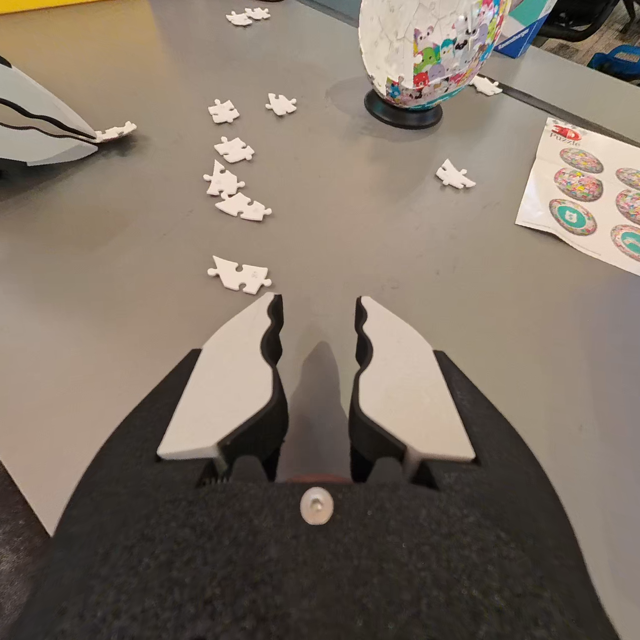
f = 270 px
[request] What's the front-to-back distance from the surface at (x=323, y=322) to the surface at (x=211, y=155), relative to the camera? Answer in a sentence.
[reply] It's 6.7cm deeper.
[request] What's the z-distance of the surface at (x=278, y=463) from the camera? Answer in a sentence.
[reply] It's roughly 14.5cm from the lens.
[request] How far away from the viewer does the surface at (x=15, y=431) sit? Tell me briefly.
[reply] 14.2cm, roughly.
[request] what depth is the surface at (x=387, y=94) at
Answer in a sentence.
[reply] Its depth is about 27.1cm.
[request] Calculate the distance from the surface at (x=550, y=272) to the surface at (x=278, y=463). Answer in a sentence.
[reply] I get 25.1cm.
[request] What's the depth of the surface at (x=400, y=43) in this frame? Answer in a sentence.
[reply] Its depth is about 23.2cm.
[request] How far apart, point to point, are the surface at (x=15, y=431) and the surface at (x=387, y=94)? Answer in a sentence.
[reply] That's roughly 38.9cm.
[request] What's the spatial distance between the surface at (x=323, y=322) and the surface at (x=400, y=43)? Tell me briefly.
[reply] About 25.4cm apart.
